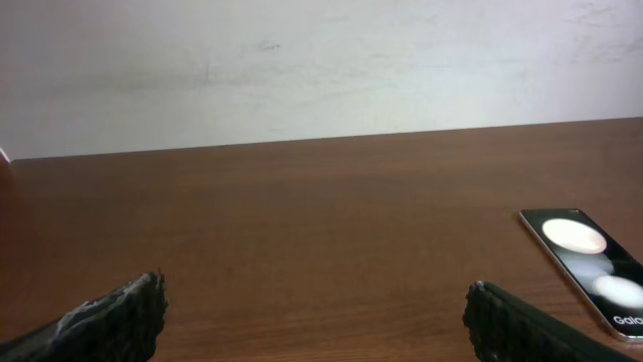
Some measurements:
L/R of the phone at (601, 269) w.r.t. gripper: Right.
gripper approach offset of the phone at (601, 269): 170 mm.
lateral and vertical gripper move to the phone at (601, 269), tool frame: Right: 267 mm, down: 139 mm.
